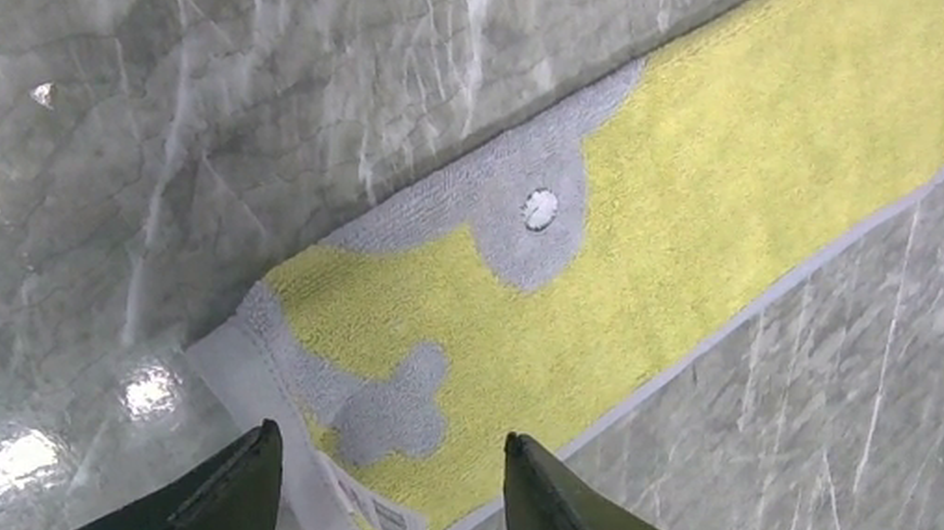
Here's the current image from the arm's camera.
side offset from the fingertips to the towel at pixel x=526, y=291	42 mm right
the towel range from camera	254 mm
